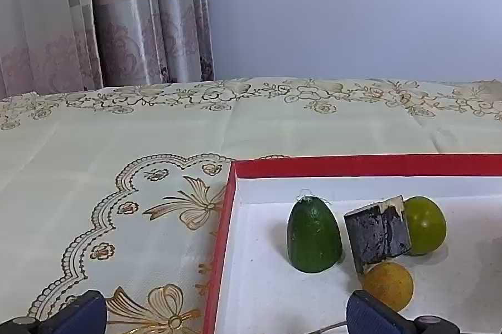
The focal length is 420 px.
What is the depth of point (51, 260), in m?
0.270
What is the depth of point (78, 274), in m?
0.257
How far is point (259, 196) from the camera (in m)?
0.304
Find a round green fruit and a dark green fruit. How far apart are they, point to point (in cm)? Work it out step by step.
Round green fruit: pixel (427, 226), depth ~ 22.7 cm
Dark green fruit: pixel (313, 231), depth ~ 22.9 cm
Offset across the image ~ 7.1 cm
Depth offset = 22.9 - 22.7 = 0.2 cm
Total distance = sqrt(offset across the image**2 + depth offset**2) = sqrt(7.1**2 + 0.2**2) = 7.1 cm
